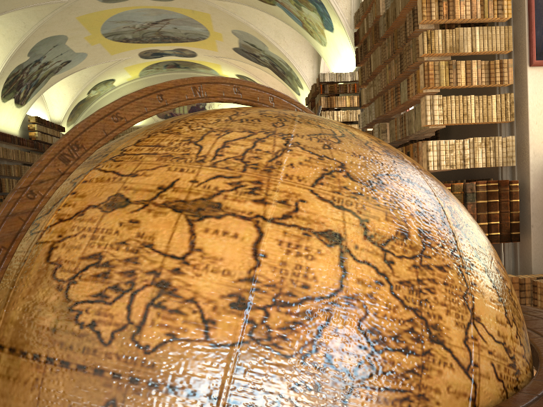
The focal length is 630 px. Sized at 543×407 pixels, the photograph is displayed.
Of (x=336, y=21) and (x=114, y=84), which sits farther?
(x=114, y=84)

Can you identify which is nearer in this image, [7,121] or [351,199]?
[351,199]

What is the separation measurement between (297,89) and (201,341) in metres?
23.8

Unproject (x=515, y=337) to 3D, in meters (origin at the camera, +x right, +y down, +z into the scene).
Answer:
(0.33, 0.18, 0.82)

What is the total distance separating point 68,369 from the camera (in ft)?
2.23

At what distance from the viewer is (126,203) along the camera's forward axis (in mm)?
765

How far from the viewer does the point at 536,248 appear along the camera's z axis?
5.88 metres

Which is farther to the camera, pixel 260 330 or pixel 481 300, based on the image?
pixel 481 300

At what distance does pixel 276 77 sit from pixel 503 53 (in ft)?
65.7

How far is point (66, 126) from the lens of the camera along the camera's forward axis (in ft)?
99.2

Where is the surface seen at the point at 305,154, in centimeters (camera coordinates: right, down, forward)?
(4, -6, 81)

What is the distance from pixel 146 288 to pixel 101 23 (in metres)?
22.8

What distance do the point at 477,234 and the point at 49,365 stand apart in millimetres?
582

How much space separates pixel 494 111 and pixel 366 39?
10.1 ft

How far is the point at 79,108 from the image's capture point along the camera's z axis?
30.2 m

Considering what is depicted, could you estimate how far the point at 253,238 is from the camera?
705mm

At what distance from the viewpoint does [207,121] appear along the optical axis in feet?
2.94

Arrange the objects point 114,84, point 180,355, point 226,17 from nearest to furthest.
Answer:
point 180,355
point 226,17
point 114,84

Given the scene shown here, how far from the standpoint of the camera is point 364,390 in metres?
0.65

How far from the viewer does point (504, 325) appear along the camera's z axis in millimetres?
801

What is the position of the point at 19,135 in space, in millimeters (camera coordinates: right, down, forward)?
(-9653, -2595, 25115)

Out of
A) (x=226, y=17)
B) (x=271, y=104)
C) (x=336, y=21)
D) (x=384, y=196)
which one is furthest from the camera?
(x=226, y=17)

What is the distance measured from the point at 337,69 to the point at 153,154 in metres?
16.1
